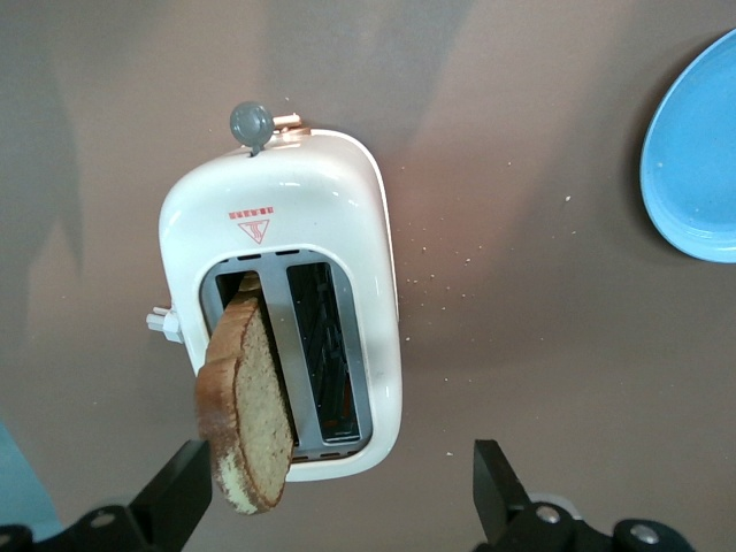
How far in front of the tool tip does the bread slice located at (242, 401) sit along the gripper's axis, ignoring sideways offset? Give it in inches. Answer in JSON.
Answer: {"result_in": 2.1}
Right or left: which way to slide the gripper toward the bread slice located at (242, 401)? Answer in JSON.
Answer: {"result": "left"}
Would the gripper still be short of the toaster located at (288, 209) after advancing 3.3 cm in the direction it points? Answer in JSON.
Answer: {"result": true}
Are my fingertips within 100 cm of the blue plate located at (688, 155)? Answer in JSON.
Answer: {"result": true}
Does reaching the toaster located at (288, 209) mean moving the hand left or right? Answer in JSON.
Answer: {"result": "left"}
